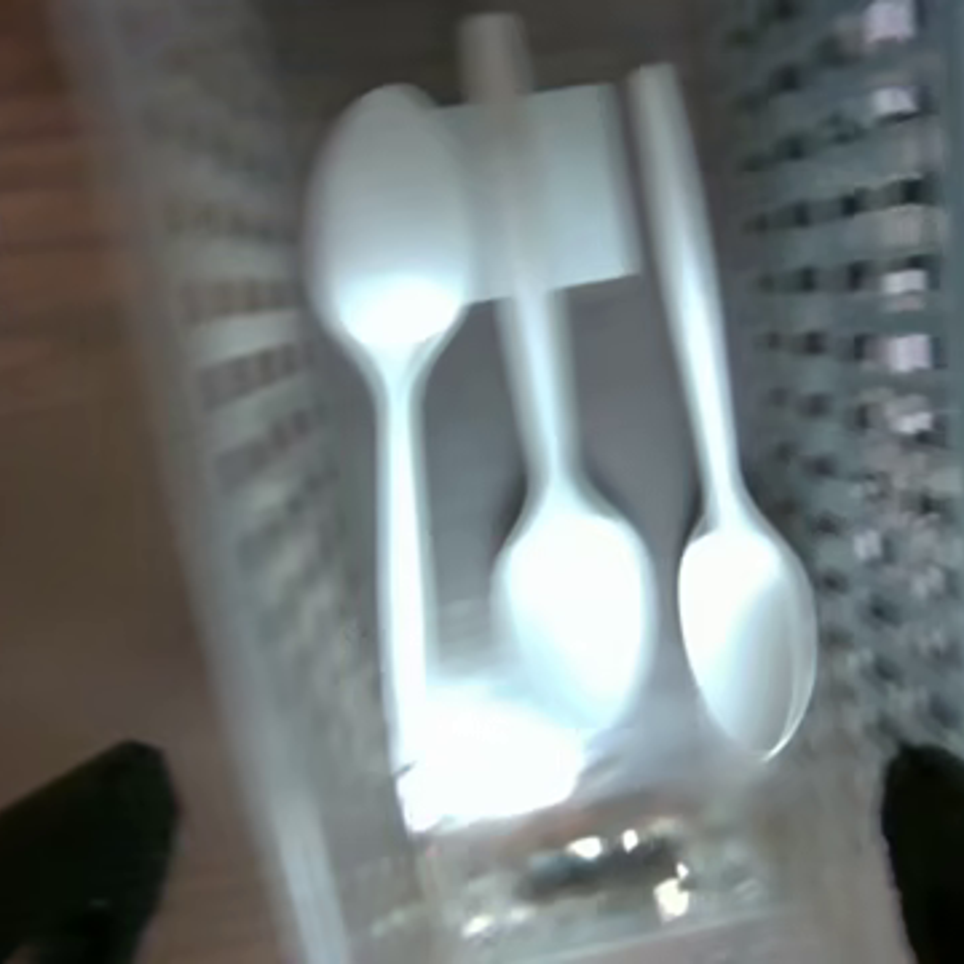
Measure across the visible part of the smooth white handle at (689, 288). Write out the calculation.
Actual span ≈ 10.9 cm
Endpoints: (653, 68), (727, 512)
Apparent span = √((727 − 653)² + (512 − 68)²) = 450 px
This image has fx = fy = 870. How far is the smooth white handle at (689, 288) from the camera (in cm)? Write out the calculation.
Depth = focal length × actual span / apparent span = 870 × 10.9 / 450 = 21.1 cm
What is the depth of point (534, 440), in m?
0.220
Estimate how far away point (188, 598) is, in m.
0.219
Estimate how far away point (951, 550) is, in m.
0.149
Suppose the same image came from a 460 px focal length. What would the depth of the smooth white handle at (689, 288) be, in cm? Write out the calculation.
Depth = focal length × actual span / apparent span = 460 × 10.9 / 450 = 11.1 cm
